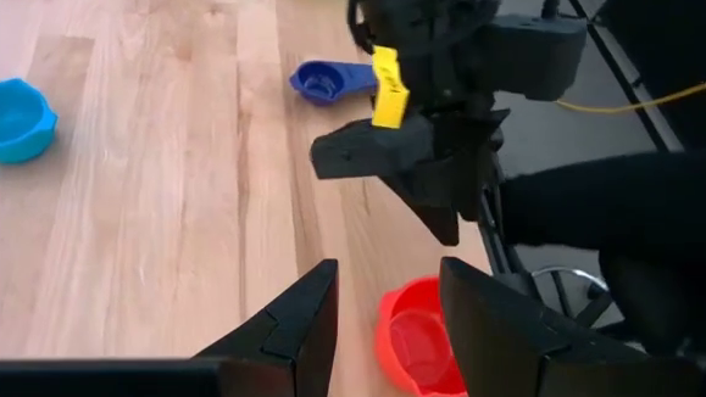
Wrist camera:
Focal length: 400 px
1. What is the distance between the point at column 68, row 194 and the point at column 149, row 197, measured point to point, in inches?
~2.4 inches
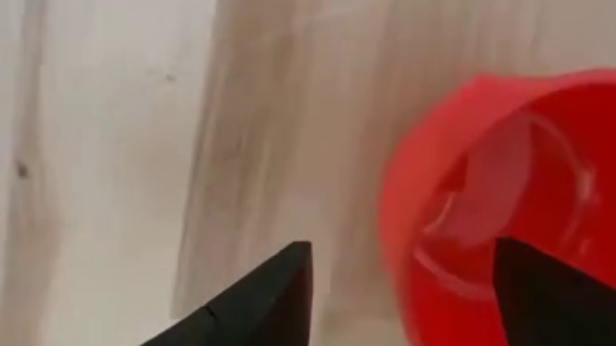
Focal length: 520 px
2. What is the distance between the point at column 304, row 227 and the point at column 146, row 51, measured point to point, in inches?
~2.6 inches
